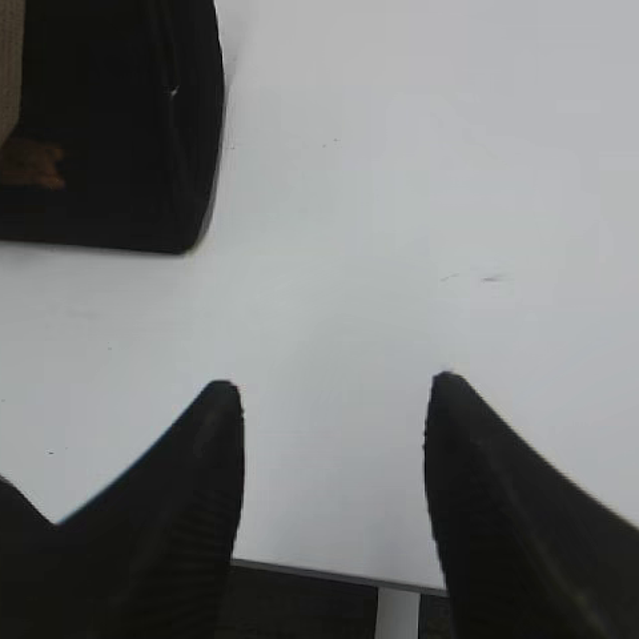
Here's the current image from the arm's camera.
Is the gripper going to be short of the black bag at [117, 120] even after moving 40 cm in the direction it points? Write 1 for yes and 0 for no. 0
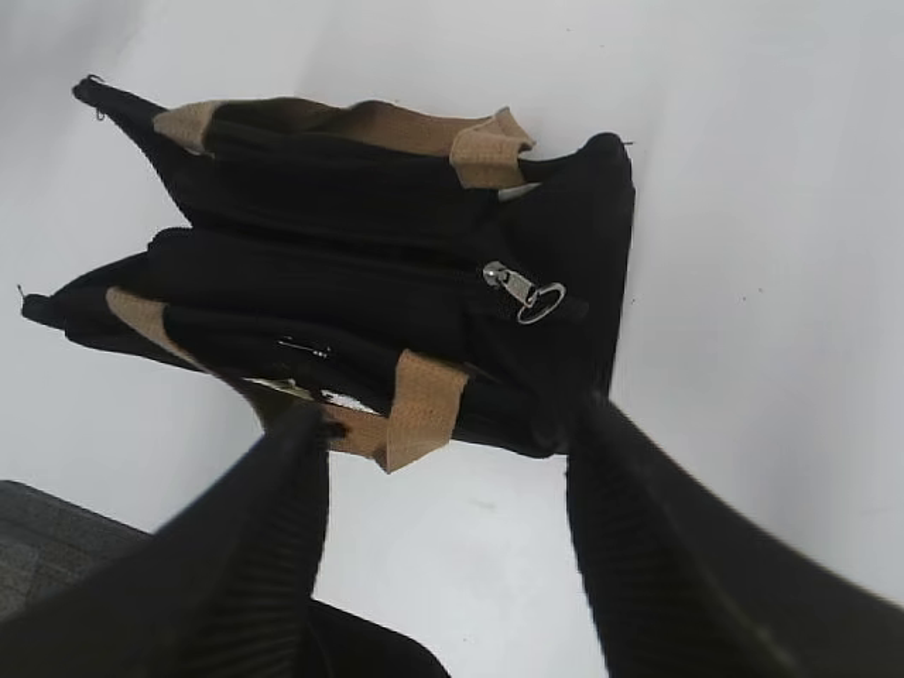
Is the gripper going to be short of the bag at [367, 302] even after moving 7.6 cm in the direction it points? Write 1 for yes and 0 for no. 1
